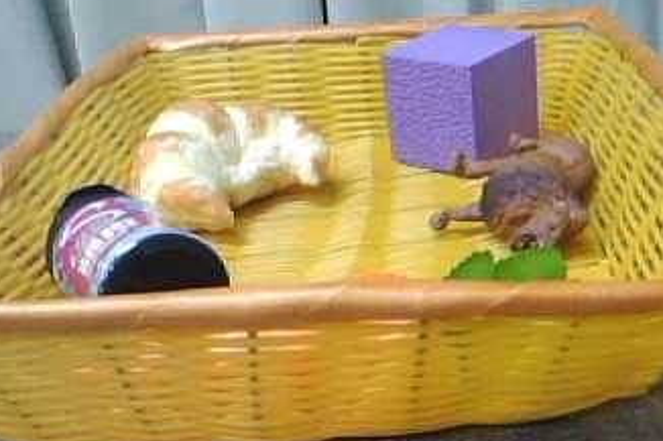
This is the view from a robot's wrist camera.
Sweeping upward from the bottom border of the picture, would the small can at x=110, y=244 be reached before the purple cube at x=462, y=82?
yes
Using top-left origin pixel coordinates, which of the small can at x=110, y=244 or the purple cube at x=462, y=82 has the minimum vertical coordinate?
the purple cube
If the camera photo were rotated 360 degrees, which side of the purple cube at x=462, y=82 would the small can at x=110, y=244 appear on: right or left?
left
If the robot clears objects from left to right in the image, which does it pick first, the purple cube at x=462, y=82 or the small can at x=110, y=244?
the small can
